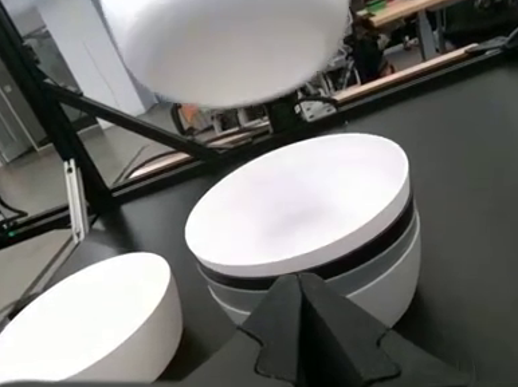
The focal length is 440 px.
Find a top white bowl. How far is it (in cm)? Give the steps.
Position in the image: (310, 201)
Endpoints: (189, 248), (408, 166)
Apparent size = sqrt((408 - 189)^2 + (248 - 166)^2) = 234 px
Physical size ≈ 14.1 cm
Distance = focal length * physical size / apparent size = 440 * 14.1 / 234 = 26.5 cm
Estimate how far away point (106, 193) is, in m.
0.76
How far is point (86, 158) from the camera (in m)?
0.74
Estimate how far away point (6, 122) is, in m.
4.76
